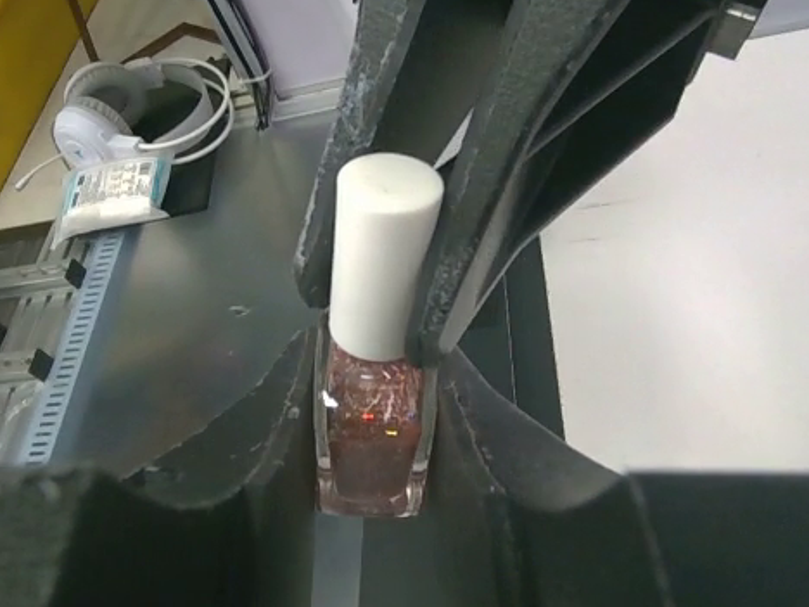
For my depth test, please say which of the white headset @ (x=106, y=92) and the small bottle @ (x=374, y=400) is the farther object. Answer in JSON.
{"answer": "white headset"}
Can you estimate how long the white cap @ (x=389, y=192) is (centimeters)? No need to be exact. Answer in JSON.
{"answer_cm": 3}
